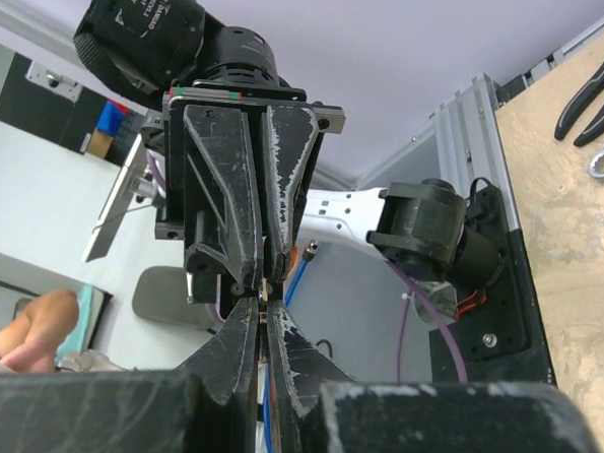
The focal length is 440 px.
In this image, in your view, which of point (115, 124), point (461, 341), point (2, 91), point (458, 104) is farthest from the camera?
point (115, 124)

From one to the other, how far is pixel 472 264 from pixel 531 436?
450 mm

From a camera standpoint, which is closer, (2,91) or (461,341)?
(461,341)

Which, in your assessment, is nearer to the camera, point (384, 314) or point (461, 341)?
point (461, 341)

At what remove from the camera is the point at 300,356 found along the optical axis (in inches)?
3.52

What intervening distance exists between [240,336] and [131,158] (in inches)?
42.19

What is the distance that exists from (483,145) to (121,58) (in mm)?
485

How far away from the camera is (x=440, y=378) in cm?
48.5

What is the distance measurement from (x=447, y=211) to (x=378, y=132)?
0.354 m

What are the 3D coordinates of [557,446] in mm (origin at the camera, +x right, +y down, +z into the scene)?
(18, 15, 31)

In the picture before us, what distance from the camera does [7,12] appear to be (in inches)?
22.97

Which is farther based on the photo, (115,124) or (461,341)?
(115,124)

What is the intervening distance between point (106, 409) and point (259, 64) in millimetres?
240

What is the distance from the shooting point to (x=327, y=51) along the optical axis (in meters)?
0.624

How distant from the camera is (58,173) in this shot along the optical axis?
8.796 ft

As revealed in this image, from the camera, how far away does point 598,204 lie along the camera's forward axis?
1.401 feet

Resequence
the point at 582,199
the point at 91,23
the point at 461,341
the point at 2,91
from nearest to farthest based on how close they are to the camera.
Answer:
the point at 91,23
the point at 582,199
the point at 461,341
the point at 2,91

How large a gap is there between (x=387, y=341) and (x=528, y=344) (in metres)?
0.193

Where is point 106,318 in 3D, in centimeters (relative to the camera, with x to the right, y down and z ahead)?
(-115.1, 53.9, 249.4)

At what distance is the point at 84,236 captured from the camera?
2622 mm

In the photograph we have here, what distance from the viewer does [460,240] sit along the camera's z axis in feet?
1.464

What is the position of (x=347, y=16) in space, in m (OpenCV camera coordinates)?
(0.059, -0.274, 0.582)

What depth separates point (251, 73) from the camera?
0.761ft
